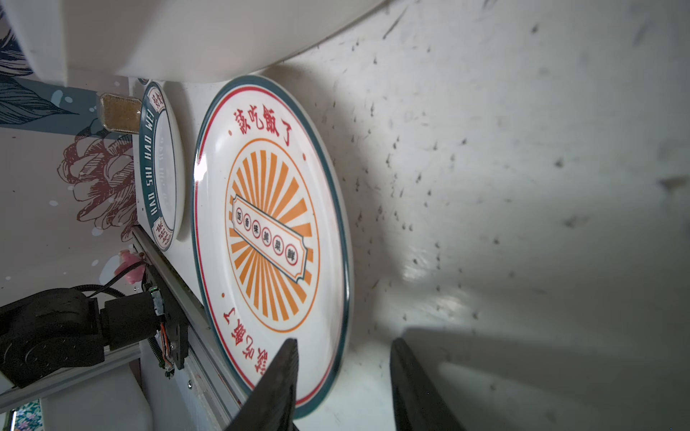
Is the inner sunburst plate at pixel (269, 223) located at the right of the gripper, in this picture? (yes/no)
No

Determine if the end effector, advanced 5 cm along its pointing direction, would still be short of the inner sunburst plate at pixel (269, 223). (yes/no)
Yes

